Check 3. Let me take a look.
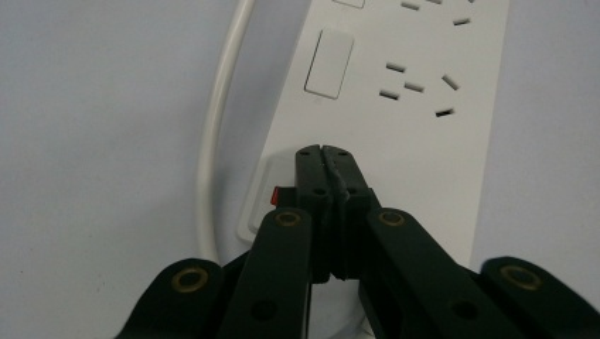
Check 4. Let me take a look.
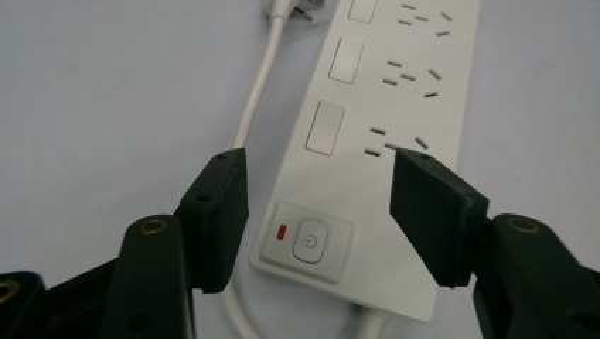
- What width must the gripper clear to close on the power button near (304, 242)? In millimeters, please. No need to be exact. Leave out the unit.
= 13
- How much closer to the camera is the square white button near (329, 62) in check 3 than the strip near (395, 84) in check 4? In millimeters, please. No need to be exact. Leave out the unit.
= 45
